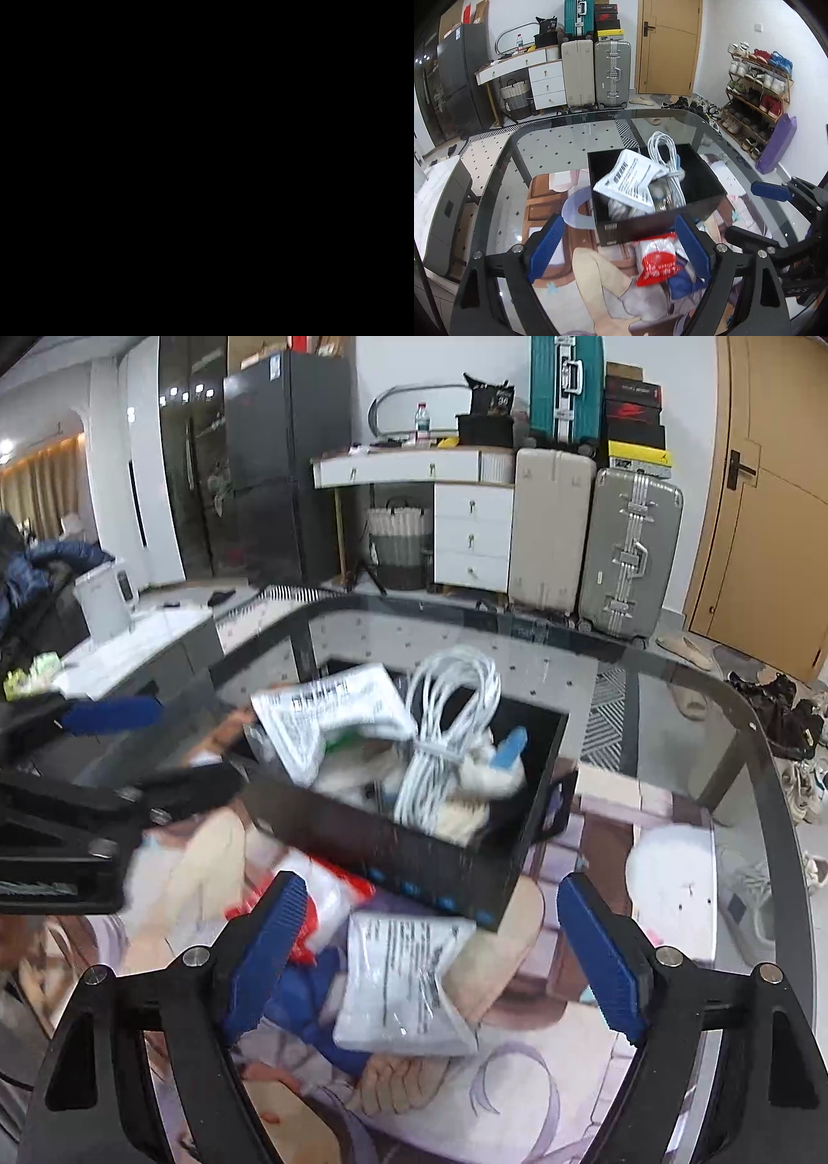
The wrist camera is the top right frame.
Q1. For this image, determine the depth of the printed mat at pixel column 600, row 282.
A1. About 6.6 inches.

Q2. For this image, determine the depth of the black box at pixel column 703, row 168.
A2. About 8.9 inches.

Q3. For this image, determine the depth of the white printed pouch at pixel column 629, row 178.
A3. About 7.3 inches.

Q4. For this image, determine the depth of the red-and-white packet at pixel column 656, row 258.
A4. About 6.7 inches.

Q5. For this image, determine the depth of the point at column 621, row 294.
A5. About 6.1 inches.

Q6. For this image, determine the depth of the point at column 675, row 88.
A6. About 80.9 inches.

